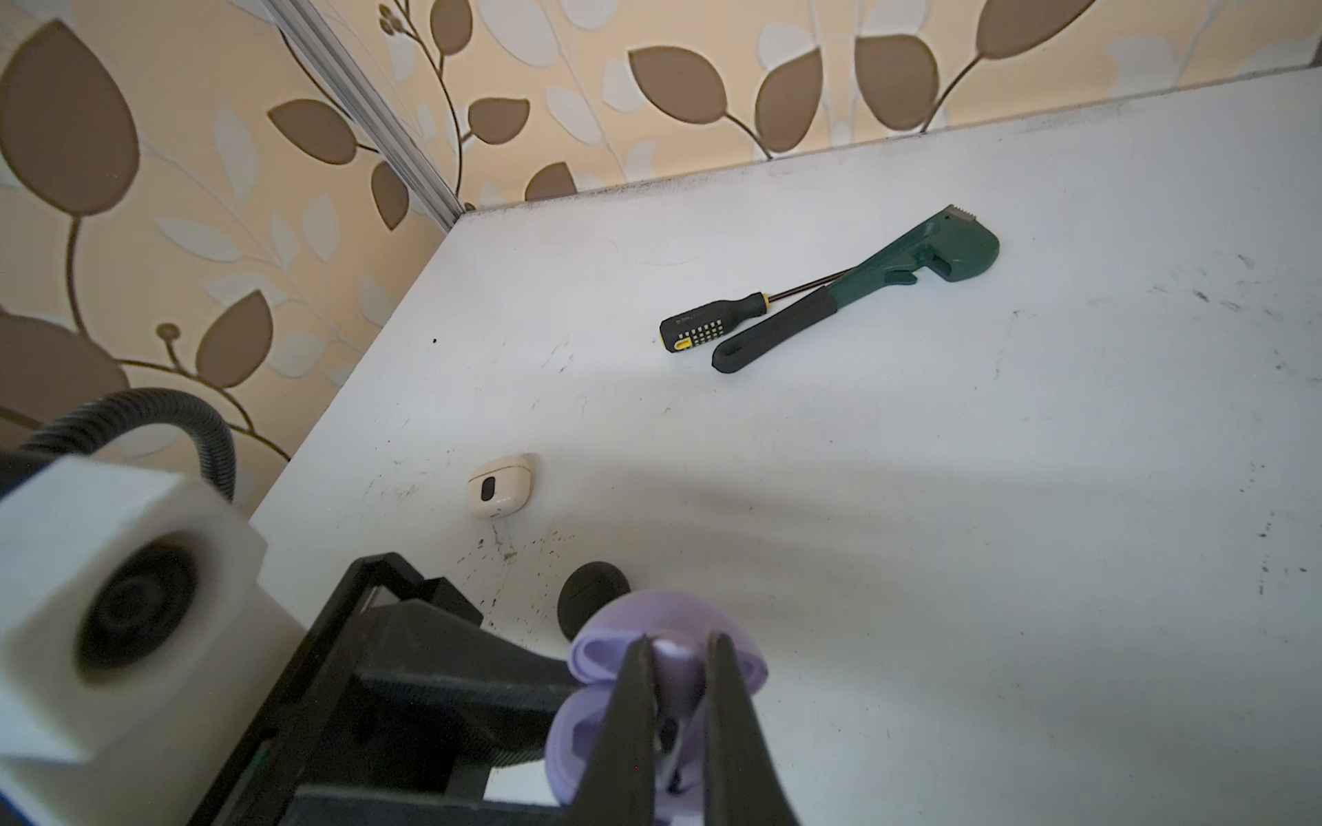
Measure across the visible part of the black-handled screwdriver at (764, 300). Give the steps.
True span: about 16.8 cm
Edge pixels: (662, 339), (852, 268)
Apparent span = sqrt((852 - 662)^2 + (339 - 268)^2) = 203 px
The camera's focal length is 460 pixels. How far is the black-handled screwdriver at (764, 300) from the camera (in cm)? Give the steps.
Depth = focal length * true span / apparent span = 460 * 16.8 / 203 = 38.1 cm
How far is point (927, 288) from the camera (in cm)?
35.9
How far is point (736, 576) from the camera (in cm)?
29.0
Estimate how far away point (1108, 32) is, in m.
0.388
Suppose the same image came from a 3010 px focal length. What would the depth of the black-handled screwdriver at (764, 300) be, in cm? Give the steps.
Depth = focal length * true span / apparent span = 3010 * 16.8 / 203 = 249.1 cm
